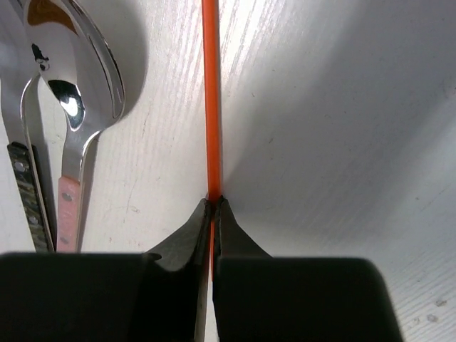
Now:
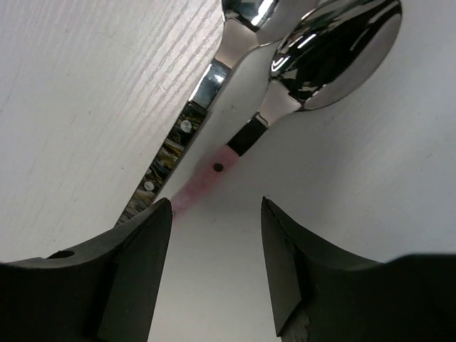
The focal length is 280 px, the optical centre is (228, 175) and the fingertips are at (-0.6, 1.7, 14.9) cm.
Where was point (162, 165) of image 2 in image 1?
[29, 202]
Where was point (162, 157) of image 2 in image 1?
[25, 196]
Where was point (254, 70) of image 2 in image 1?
[47, 96]
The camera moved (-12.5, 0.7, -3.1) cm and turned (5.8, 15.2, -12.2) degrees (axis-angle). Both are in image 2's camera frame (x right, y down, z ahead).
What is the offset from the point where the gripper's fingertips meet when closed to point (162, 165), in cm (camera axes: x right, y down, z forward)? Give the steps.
Match in image 1: (29, 202)
Lens distortion: small
Without the rotation = (29, 202) rotated by (-5.8, -15.2, 12.2) degrees = (-120, 178)
Disparity in x = -120 - 162 = -282 px
Pixels from centre = -120 - 228 = -348 px
Depth = (focal length * move right - pixels from centre * move ahead) / disparity = (280 * (-12.5) - (-348) * (-3.1)) / (-282) = (-3500 - 1078.8) / (-282) = -4578.8 / (-282) = 16.2 cm
Right of the camera = (x - centre x) * depth / focal length = (162 - 228) * 16.2 / 280 = -3.8 cm
Down from the camera = (y - centre y) * depth / focal length = (165 - 175) * 16.2 / 280 = -0.6 cm
From the fingertips = (right, down, depth) - fingertips = (-3.8, -0.6, 16.2) - (-0.6, 1.7, 14.9) = (-3.2, -2.3, 1.3) cm
Between the fingers? no
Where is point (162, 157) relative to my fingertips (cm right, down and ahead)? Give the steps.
Match in image 1: (25, 196)
Lens distortion: small
Without the rotation = (25, 196) rotated by (-5.8, -15.2, 12.2) degrees = (-124, 169)
Disparity in x = -124 - 162 = -286 px
Pixels from centre = -124 - 228 = -352 px
Depth = (focal length * move right - pixels from centre * move ahead) / disparity = (280 * (-12.5) - (-352) * (-3.1)) / (-286) = (-3500 - 1091.2) / (-286) = -4591.2 / (-286) = 16.1 cm
Right of the camera = (x - centre x) * depth / focal length = (162 - 228) * 16.1 / 280 = -3.8 cm
Down from the camera = (y - centre y) * depth / focal length = (157 - 175) * 16.1 / 280 = -1.0 cm
From the fingertips = (right, down, depth) - fingertips = (-3.8, -1.0, 16.1) - (-0.6, 1.7, 14.9) = (-3.2, -2.7, 1.2) cm
Between the fingers? no
